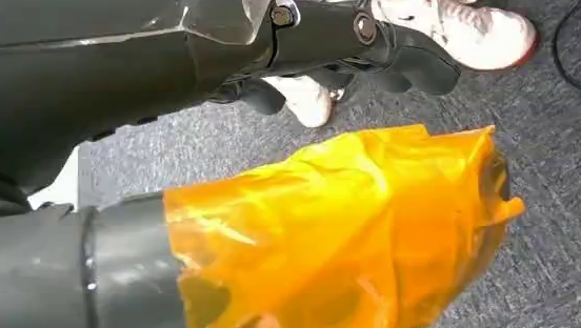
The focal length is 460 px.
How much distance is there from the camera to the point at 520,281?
0.599m

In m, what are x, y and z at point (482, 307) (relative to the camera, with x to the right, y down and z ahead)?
(0.276, 0.207, 0.622)

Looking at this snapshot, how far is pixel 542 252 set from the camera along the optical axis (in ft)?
1.942

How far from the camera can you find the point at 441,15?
734 millimetres

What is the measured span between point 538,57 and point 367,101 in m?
0.317

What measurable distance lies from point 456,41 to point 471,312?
0.431m

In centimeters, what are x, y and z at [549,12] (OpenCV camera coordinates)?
(41.5, -24.4, 70.8)

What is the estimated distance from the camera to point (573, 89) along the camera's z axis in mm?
642

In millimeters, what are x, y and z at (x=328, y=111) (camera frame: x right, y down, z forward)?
(81, -106, 946)

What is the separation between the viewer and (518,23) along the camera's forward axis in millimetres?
703

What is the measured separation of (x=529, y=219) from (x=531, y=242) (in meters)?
0.033

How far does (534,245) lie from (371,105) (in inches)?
16.17

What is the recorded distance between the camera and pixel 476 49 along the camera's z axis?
0.729 metres

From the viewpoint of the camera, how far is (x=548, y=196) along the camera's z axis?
61.3cm

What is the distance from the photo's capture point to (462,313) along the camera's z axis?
63.8cm

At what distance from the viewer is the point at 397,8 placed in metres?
0.757
